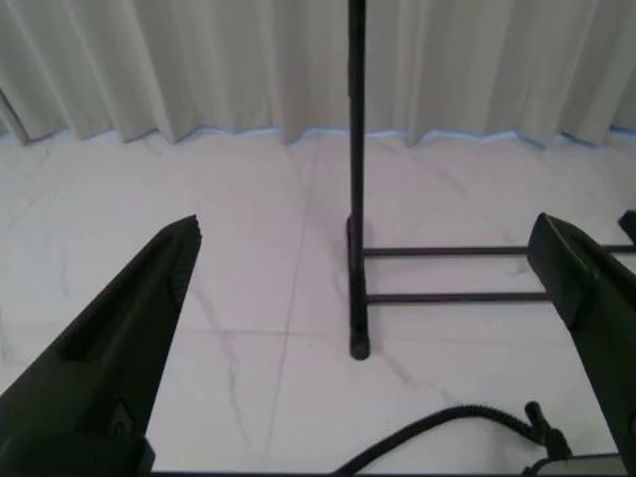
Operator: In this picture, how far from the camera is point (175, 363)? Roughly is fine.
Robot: 0.9 m
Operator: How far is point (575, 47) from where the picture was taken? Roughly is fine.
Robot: 1.2 m
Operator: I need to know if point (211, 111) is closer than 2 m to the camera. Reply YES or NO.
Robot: YES
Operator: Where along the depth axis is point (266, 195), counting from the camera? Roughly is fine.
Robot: 1.2 m
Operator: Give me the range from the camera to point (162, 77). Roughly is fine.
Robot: 1.3 m
